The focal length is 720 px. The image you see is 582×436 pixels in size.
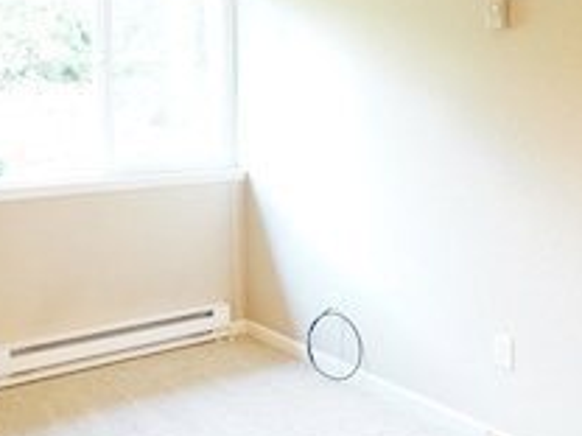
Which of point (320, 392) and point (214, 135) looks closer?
point (320, 392)

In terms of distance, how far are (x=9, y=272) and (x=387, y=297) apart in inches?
65.5

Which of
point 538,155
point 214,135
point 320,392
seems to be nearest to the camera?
point 538,155

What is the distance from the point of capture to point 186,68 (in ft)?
12.3

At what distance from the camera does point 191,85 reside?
3792 mm

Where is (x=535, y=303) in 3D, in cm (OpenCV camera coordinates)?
(83, 27, 259)

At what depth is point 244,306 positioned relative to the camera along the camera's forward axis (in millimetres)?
3991

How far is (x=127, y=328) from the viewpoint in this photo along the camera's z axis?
3.58 meters

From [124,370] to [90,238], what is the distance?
2.07 ft

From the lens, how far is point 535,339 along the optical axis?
2619 mm

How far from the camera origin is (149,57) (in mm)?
3611

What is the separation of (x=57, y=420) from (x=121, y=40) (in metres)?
1.77

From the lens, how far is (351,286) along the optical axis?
3.34m

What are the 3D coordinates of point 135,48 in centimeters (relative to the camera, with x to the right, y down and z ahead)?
(-80, -88, 355)

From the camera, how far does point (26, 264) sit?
3255 millimetres

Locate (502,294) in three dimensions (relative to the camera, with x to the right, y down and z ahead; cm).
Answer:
(74, 25, 269)

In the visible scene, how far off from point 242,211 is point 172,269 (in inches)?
19.5

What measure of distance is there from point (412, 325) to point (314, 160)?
0.89 m

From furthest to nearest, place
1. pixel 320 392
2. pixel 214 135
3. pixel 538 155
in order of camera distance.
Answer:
pixel 214 135, pixel 320 392, pixel 538 155

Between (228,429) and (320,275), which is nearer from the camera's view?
(228,429)

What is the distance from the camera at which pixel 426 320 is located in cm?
300

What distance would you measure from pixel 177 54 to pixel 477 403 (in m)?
2.19
